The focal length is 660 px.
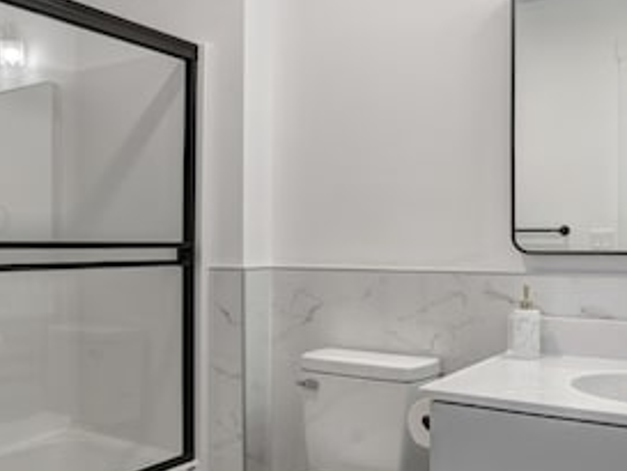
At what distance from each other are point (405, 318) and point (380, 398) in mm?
277

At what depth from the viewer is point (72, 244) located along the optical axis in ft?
6.93

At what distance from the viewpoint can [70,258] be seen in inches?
82.4

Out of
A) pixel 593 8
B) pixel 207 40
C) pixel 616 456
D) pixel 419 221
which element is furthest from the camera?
pixel 207 40

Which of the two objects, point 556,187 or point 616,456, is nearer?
point 616,456

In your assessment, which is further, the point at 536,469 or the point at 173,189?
the point at 173,189

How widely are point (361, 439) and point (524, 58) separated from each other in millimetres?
1181

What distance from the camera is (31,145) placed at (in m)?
2.12

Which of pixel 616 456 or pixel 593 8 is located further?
pixel 593 8

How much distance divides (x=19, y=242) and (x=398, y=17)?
130cm

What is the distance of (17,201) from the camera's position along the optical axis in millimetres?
2032

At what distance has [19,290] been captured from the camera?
6.89ft

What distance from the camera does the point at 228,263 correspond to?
231 centimetres

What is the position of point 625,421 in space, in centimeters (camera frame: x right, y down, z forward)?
(57, 34, 114)

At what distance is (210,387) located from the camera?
7.66 feet

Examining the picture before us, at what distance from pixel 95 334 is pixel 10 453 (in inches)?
18.1

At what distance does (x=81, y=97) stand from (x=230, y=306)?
2.70ft

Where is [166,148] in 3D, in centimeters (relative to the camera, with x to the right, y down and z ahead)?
(-49, -30, 238)

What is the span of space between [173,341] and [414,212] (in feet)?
3.11

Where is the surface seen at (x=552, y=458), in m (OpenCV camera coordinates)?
(0.47, 0.43, 1.22)

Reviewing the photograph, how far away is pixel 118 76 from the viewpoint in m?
2.30

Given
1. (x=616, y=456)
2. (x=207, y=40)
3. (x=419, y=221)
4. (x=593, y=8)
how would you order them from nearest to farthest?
(x=616, y=456), (x=593, y=8), (x=419, y=221), (x=207, y=40)

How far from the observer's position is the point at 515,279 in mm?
1828
